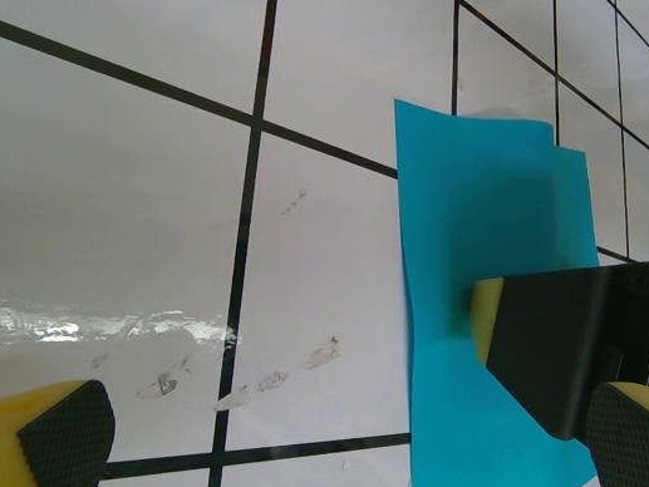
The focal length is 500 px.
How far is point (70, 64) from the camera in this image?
0.125 meters

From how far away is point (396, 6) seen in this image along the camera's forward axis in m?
0.205

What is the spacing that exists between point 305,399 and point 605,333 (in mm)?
99

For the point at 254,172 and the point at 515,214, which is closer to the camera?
the point at 254,172

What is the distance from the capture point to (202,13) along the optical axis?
149 mm

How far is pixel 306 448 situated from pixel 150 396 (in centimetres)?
5.5

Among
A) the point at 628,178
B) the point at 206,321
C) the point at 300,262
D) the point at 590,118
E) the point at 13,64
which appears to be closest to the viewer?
the point at 13,64

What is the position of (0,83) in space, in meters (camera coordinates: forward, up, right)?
(0.115, 0.037, -0.075)

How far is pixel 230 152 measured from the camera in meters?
0.151

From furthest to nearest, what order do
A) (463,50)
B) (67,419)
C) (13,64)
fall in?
(463,50) → (13,64) → (67,419)

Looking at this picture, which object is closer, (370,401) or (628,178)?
(370,401)

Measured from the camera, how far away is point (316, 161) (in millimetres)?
172

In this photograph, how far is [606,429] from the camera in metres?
0.087

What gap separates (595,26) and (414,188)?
0.818 feet

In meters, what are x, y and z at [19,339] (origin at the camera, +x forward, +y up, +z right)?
(0.114, -0.022, -0.069)

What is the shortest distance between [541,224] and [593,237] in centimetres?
6.4

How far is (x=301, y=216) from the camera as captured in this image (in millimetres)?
166

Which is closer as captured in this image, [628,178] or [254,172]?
[254,172]

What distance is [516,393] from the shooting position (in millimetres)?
177

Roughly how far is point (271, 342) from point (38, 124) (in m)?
0.086

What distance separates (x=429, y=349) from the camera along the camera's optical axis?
0.655ft

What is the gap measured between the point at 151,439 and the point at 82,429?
0.046 meters

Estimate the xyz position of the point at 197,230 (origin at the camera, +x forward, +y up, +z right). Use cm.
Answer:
(14.3, 0.4, -3.6)
